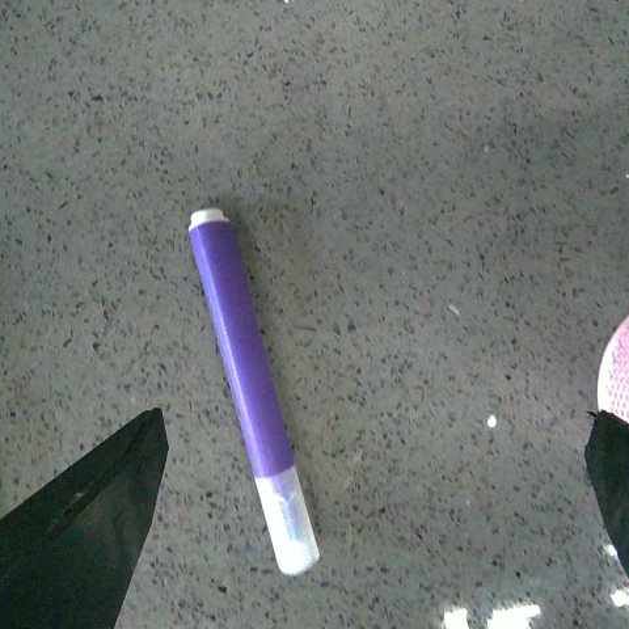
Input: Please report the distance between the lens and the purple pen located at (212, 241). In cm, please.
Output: 18.4
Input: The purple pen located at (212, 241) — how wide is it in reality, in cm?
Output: 1.4
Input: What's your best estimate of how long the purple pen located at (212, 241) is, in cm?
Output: 13.4
